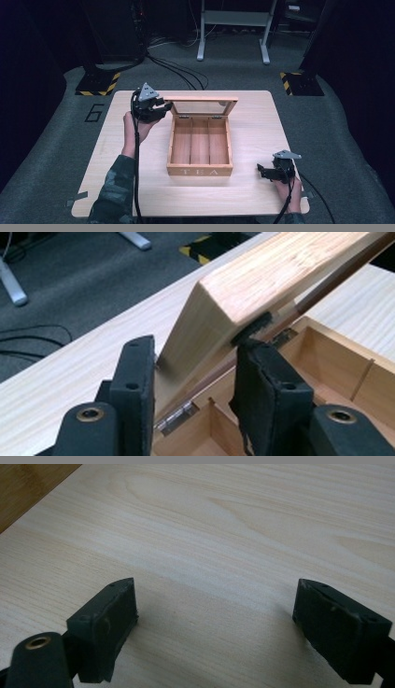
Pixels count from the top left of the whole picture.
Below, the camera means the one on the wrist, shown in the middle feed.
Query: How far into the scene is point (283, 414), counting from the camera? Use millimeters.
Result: around 79 millimeters
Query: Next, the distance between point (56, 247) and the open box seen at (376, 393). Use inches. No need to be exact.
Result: around 84 inches
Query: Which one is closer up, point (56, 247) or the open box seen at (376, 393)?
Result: the open box seen at (376, 393)
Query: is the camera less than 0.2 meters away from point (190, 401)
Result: no
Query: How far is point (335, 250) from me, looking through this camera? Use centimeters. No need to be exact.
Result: around 8 centimeters
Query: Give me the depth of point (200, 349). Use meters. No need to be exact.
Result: around 0.09 meters
